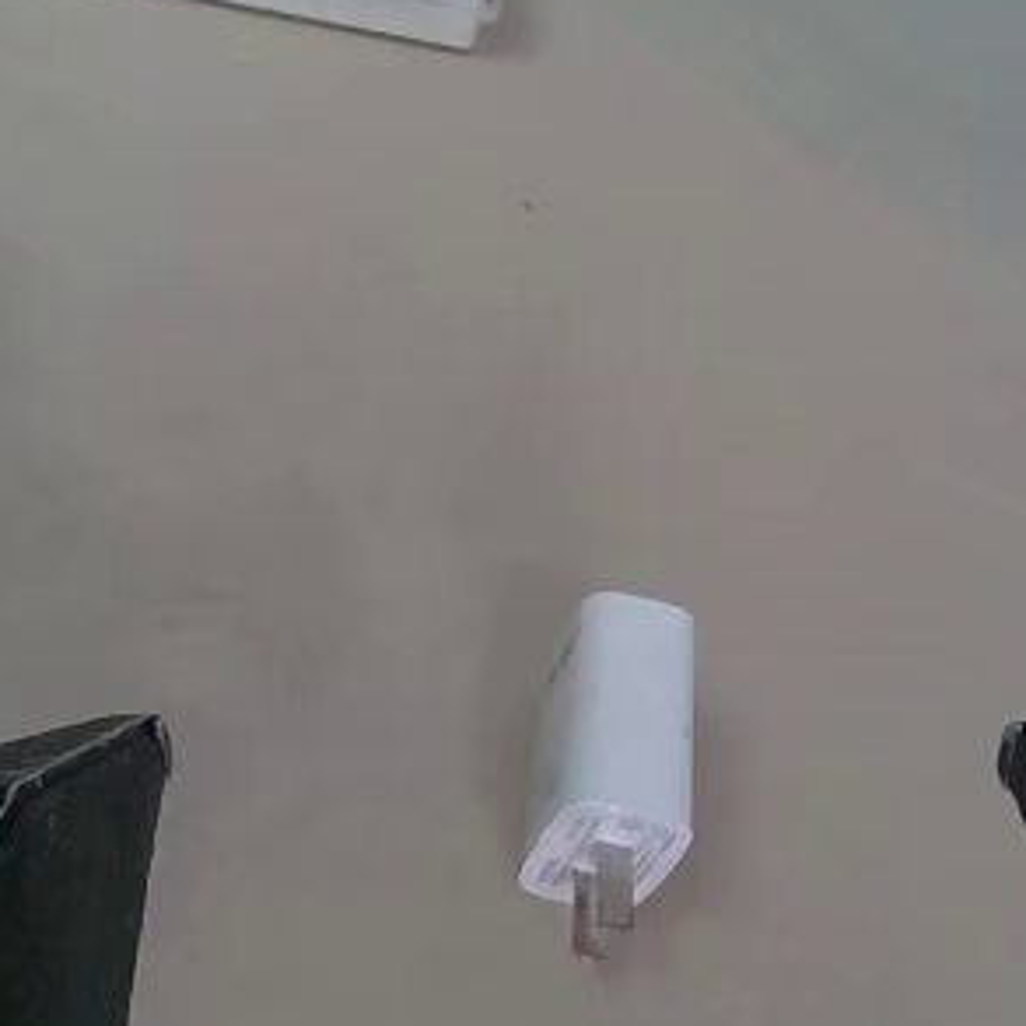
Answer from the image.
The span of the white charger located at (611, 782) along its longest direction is 7 cm.
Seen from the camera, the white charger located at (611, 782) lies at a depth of 24 cm.
